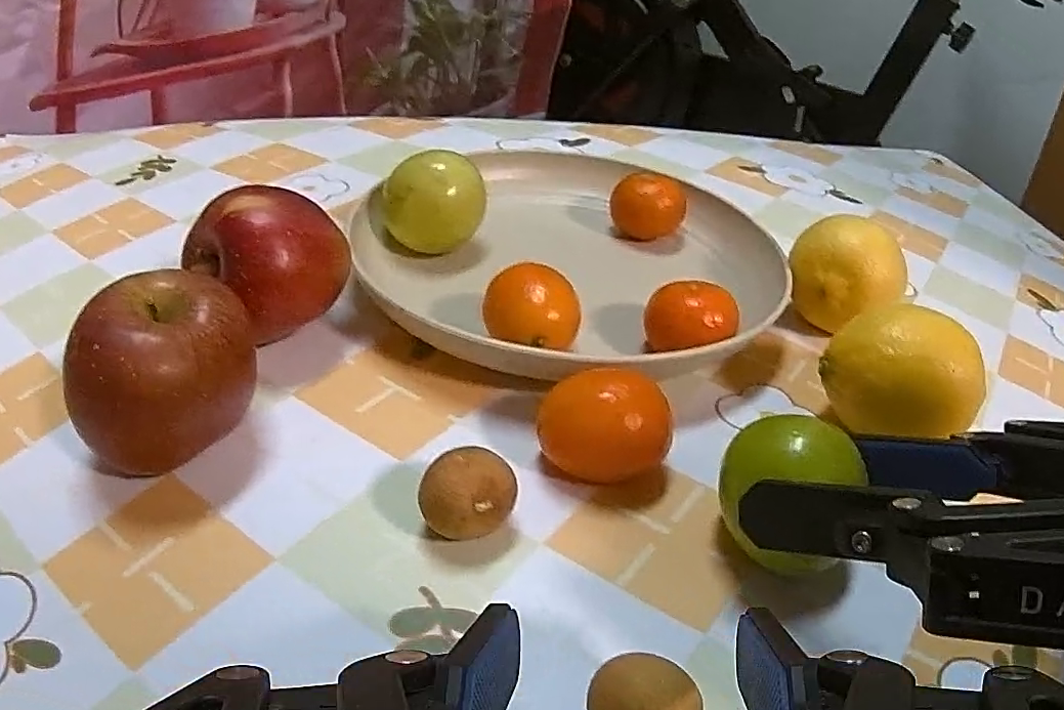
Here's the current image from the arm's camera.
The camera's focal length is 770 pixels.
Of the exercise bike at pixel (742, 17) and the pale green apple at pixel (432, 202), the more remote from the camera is the exercise bike.
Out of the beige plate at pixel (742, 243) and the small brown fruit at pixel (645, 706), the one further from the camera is the beige plate.
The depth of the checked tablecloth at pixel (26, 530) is 190 mm.
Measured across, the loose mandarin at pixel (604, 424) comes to 44 mm.
